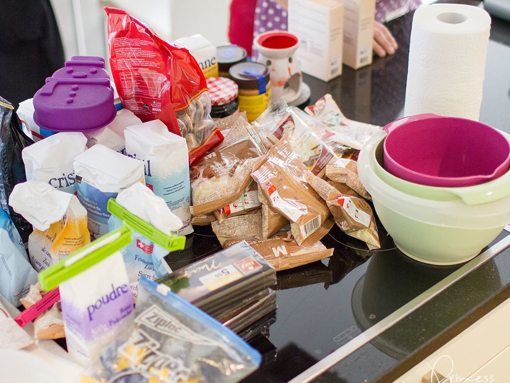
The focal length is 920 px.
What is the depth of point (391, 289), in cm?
141.1
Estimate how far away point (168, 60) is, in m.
1.47
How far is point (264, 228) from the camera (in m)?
1.45
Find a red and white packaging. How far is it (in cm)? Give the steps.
Location: (160, 83)
Edge pixels: (104, 7), (212, 148)
Size in the image = √((212 - 104)² + (148 - 7)²) = 178 px
True size ≈ 28.6 cm
Depth = focal length · true size / size in the image = 920 · 28.6 / 178 = 147.8 cm
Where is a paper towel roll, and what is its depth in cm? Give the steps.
Location: (447, 60)
Edge pixels: (439, 114), (456, 4)
Size in the image = √((456 - 439)² + (114 - 4)²) = 111 px
True size ≈ 18.1 cm
Depth = focal length · true size / size in the image = 920 · 18.1 / 111 = 150.0 cm
